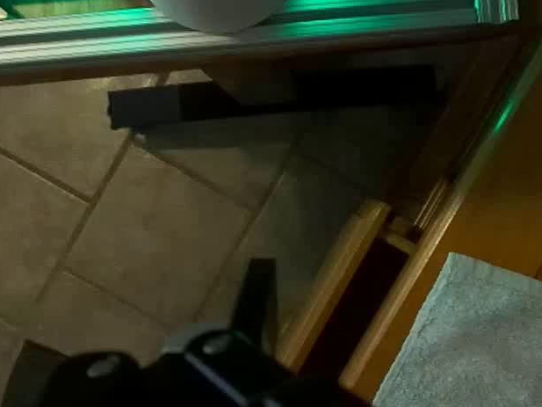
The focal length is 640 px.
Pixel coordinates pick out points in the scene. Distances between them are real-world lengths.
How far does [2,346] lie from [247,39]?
44.13 inches

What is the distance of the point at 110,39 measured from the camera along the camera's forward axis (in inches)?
17.42

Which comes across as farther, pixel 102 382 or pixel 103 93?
pixel 103 93

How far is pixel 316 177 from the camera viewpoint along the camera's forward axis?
1.266 meters

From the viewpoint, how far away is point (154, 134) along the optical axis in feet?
4.233

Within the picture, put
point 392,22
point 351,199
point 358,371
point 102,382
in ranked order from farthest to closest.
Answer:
point 351,199 > point 358,371 > point 392,22 > point 102,382

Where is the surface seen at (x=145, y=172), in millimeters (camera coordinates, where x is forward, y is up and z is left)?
(1297, 60, 244)

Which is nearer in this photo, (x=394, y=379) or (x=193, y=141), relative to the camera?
(x=394, y=379)

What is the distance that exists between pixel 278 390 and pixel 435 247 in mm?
432

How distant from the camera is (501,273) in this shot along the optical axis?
50.3cm

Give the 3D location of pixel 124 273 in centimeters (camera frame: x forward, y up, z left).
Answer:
(131.4, -14.0, 28.9)

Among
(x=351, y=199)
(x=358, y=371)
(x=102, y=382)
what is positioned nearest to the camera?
(x=102, y=382)

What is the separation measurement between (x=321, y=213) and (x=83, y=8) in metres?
0.861

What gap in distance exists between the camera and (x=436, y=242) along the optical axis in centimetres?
50.9

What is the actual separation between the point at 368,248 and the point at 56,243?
0.859m

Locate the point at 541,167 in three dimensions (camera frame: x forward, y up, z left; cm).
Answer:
(50.0, 2.9, -21.7)

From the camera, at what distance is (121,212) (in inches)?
51.44

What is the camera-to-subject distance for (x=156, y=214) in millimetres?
1300

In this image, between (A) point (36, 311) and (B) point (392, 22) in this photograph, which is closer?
(B) point (392, 22)

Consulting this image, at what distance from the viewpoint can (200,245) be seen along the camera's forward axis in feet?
4.252

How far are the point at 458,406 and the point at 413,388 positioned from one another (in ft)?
0.127

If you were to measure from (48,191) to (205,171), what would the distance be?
31.2 cm

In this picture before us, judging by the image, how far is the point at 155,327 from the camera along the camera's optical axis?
1.315 metres
